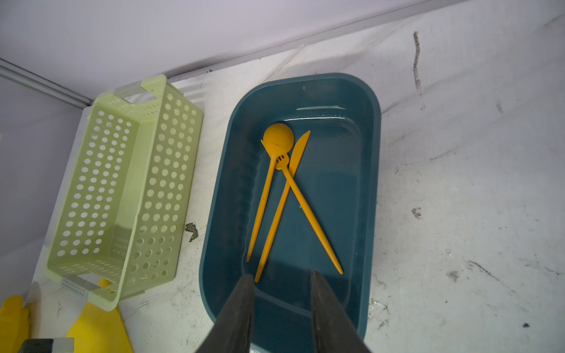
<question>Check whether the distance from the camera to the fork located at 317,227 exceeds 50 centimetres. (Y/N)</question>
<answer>N.</answer>
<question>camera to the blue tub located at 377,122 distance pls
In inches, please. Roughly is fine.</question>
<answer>7</answer>
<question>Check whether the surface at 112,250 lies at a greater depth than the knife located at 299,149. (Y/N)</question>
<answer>Y.</answer>
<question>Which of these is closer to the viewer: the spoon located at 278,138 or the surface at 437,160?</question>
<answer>surface at 437,160</answer>
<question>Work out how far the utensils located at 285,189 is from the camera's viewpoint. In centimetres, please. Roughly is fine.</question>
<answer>25</answer>
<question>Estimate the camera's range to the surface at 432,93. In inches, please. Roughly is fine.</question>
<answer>8</answer>
